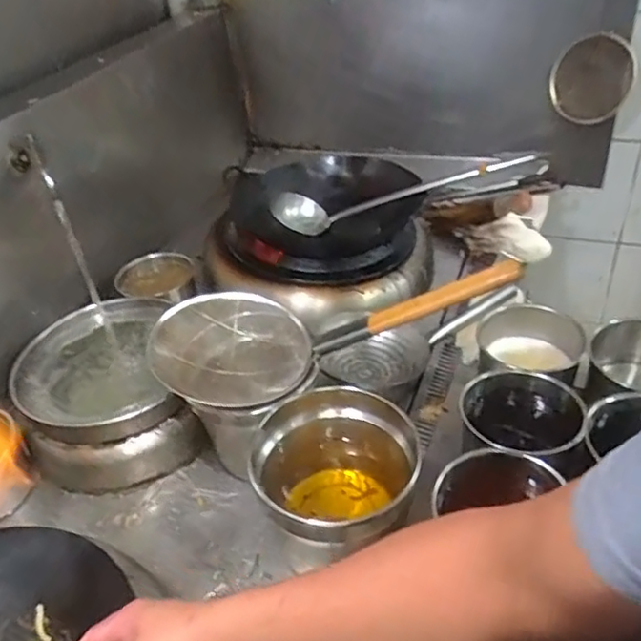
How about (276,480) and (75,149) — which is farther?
(75,149)

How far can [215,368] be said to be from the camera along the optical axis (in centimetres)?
100.1

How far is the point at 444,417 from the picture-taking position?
3.488ft

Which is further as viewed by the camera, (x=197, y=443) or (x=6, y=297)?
(x=6, y=297)

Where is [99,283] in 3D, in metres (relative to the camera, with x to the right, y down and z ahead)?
(-0.506, -0.084, 1.407)

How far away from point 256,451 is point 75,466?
0.40 metres

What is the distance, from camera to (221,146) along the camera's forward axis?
6.027 feet

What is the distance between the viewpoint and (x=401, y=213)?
140.0cm

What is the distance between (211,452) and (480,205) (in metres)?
0.88

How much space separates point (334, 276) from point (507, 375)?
1.553 ft

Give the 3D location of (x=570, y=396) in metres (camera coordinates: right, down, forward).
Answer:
(0.361, 0.109, 0.886)

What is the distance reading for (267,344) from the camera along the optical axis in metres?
1.03

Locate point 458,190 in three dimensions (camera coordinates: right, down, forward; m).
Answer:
(0.349, -0.329, 1.553)

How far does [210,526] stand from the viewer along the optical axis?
3.230 feet

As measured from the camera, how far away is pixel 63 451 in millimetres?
1013

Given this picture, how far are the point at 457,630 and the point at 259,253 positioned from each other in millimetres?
987

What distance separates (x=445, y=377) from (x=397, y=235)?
0.38m

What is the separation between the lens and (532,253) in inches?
50.81

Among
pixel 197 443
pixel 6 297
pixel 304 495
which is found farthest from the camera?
pixel 6 297

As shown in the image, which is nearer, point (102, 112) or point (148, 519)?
point (148, 519)

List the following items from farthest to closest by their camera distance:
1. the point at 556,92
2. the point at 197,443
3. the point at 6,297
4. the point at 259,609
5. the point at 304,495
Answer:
1. the point at 556,92
2. the point at 6,297
3. the point at 197,443
4. the point at 304,495
5. the point at 259,609

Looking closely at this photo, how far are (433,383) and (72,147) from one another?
1.05m

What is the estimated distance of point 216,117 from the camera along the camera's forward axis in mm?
1781
